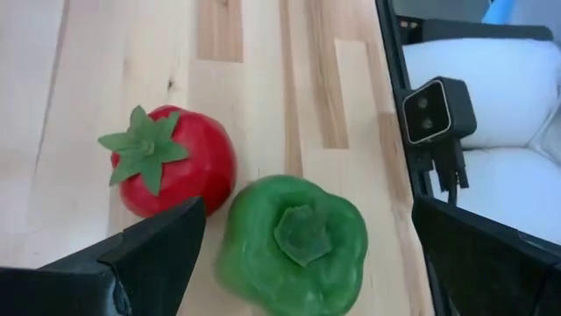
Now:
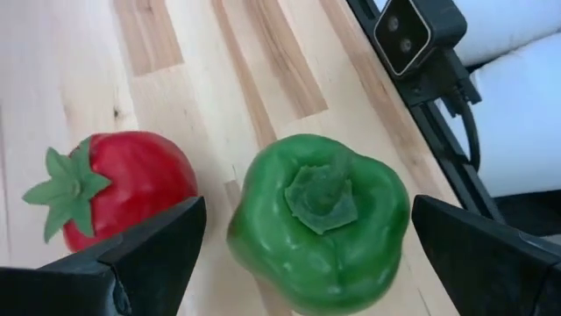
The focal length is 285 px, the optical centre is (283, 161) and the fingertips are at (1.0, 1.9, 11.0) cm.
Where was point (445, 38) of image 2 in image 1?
[459, 132]
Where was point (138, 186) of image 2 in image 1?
[202, 165]
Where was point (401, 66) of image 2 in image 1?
[417, 137]
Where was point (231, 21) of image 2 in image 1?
[293, 46]
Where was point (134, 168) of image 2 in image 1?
[203, 149]
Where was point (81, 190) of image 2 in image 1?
[155, 152]
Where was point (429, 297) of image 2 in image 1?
out of view
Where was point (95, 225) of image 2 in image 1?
[161, 185]
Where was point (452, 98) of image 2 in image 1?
[445, 177]
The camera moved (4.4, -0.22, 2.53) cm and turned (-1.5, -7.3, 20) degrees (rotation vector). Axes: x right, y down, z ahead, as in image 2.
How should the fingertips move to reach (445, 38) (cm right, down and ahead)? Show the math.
In image 1: (459, 132)
Lens distortion: small
With the camera's turn undone = (459, 132) rotated by (1.5, 7.3, -20) degrees = (489, 51)
Shift in x = 489 − 445 = 44 px
Pixels from centre = 489 − 283 = 206 px
Depth = (focal length × move right − pixels from centre × move ahead) ÷ shift = (285 × 4.4 − 206 × 2.53) ÷ 44 = (1254 − 521.18) ÷ 44 = 732.82 ÷ 44 = 16.7 cm
Right of the camera ≈ 9.7 cm
Down from the camera ≈ -7.2 cm
From the fingertips = (right, down, depth) − fingertips = (9.7, -7.2, 16.7) − (1.0, 1.9, 11.0) = (8.7, -9.1, 5.7) cm
Would the fingertips close on that exact spot? no
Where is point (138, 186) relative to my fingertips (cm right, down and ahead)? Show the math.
In image 1: (202, 165)
Lens distortion: small
With the camera's turn undone = (202, 165) rotated by (1.5, 7.3, -20) degrees = (244, 178)
Shift in x = 244 − 138 = 106 px
Pixels from centre = 244 − 283 = -39 px
Depth = (focal length × move right − pixels from centre × move ahead) ÷ shift = (285 × 4.4 − (-39) × 2.53) ÷ 106 = (1254 − (-98.67)) ÷ 106 = 1352.67 ÷ 106 = 12.8 cm
Right of the camera = (x − centre x) × depth ÷ focal length = (138 − 283) × 12.8 ÷ 285 = -6.5 cm
Down from the camera = (y − centre y) × depth ÷ focal length = (186 − 161) × 12.8 ÷ 285 = 1.1 cm
From the fingertips = (right, down, depth) − fingertips = (-6.5, 1.1, 12.8) − (1.0, 1.9, 11.0) = (-7.5, -0.8, 1.8) cm
Would the fingertips close on that exact spot? no
